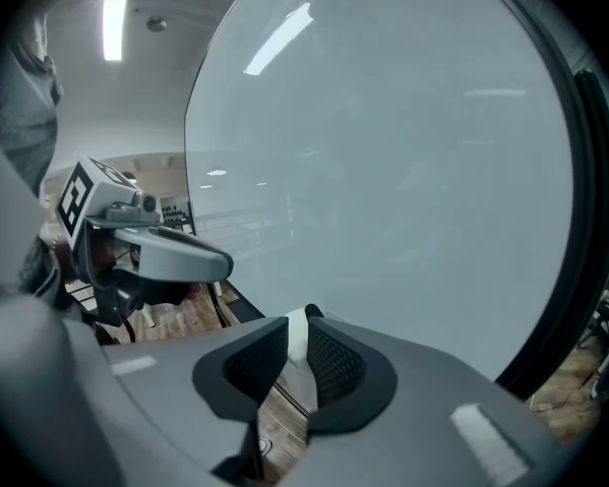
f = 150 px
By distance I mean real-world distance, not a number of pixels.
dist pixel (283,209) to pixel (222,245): 33.3 centimetres.
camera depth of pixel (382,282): 11.4 centimetres.
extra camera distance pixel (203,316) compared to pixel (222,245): 110.0 centimetres.
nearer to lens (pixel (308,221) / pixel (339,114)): Pixel (339,114).
